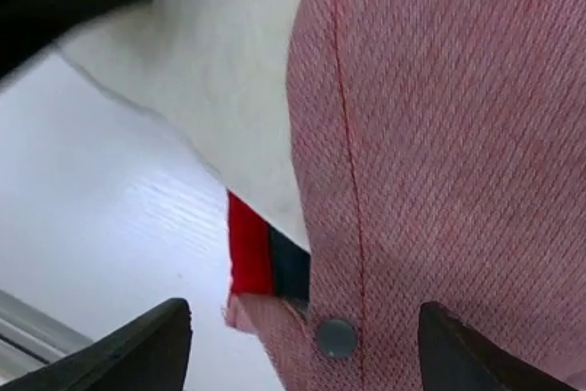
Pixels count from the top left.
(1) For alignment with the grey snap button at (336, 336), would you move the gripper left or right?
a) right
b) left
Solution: a) right
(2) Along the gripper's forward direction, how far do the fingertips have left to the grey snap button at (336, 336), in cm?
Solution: 0.5 centimeters
